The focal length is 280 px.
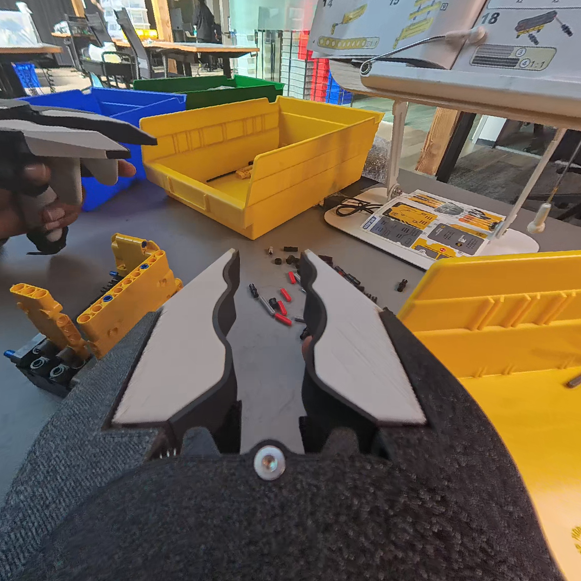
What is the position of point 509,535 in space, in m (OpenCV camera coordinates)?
(0.035, 0.040, 0.050)

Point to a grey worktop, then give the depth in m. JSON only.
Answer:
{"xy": [173, 220], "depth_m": 0.361}

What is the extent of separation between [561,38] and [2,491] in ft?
1.473

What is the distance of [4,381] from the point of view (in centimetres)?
18.8

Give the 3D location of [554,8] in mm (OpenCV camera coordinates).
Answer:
(185, -199, 204)

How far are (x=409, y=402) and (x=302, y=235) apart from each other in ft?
0.977

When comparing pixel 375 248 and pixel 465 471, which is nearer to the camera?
pixel 465 471

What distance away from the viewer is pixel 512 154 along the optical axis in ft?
9.668

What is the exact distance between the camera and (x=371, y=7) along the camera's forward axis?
27.6 cm

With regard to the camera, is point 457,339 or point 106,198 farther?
point 106,198

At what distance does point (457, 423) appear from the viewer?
0.066m

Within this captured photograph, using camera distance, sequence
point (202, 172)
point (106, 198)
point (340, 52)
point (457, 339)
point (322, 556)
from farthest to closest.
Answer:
point (202, 172) > point (106, 198) > point (340, 52) > point (457, 339) > point (322, 556)

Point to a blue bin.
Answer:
(111, 107)

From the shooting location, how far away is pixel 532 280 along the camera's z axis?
0.167 metres

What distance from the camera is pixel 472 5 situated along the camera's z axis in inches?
8.87

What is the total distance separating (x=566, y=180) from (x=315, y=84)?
3.736 meters

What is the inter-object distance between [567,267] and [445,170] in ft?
6.610

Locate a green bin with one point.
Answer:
[206,89]

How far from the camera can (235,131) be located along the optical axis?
463 millimetres

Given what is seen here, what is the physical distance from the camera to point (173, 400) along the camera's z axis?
0.065m
